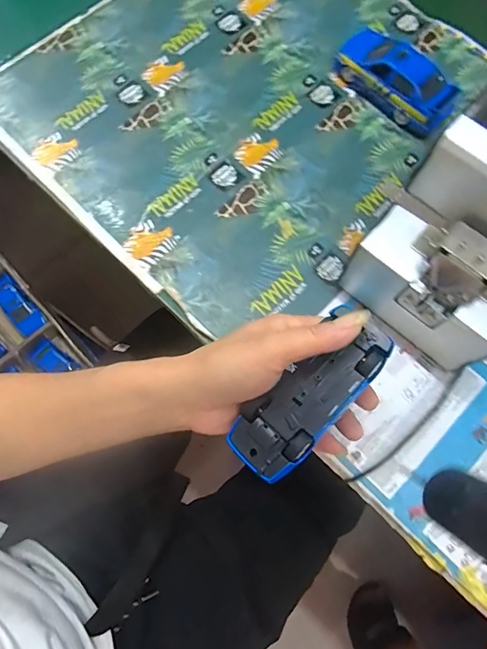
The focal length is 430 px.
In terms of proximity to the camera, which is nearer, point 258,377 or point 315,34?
point 258,377

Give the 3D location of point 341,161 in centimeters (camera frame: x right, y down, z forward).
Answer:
(9.9, -16.6, 43.6)

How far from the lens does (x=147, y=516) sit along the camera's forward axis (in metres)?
0.488

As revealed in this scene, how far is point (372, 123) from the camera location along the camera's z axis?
17.76 inches

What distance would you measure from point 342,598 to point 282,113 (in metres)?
1.015

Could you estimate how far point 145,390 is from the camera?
0.289 metres

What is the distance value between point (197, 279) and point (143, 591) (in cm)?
31.1

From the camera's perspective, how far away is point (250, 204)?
0.420m

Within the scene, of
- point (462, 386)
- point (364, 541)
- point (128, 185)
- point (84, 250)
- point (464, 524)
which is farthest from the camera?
point (84, 250)

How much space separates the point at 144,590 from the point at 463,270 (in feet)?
1.347

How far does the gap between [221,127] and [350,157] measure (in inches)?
5.30

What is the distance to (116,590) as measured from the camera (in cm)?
41.1

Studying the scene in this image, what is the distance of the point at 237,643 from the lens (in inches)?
17.13

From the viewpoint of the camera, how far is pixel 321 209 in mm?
420

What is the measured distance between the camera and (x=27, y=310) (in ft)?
2.530

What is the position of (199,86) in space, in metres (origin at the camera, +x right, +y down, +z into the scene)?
(-0.047, -0.255, 0.460)

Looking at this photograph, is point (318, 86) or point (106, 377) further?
point (318, 86)

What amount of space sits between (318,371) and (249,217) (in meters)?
0.184

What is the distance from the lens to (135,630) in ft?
1.335

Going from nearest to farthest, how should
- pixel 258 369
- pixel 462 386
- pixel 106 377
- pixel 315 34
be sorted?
1. pixel 258 369
2. pixel 106 377
3. pixel 462 386
4. pixel 315 34

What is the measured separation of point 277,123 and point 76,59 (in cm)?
23.1

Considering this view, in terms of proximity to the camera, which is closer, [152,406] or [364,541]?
[152,406]

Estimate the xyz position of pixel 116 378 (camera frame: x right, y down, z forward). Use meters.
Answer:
(-0.088, 0.037, 0.297)
